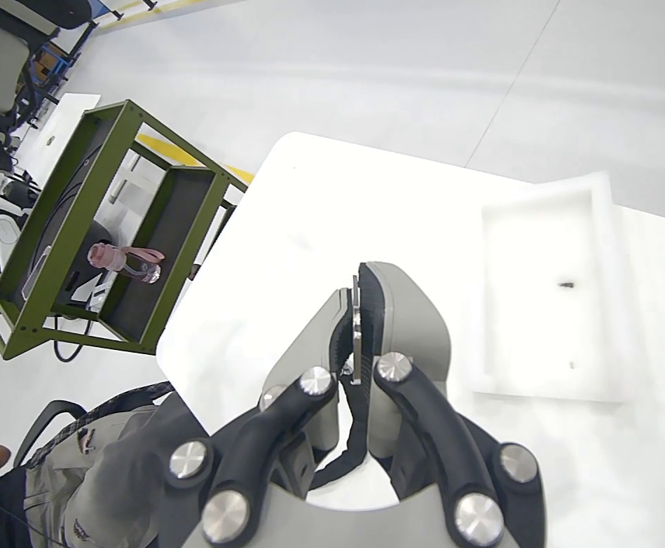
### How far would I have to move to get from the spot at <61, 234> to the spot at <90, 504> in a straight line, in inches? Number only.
24.9

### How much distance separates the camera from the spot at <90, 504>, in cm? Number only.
68.5

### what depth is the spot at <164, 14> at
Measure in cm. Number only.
381.4

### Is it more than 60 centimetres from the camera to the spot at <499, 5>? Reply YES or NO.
YES

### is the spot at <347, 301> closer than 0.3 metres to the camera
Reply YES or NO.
YES

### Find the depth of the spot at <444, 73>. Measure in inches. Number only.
54.8

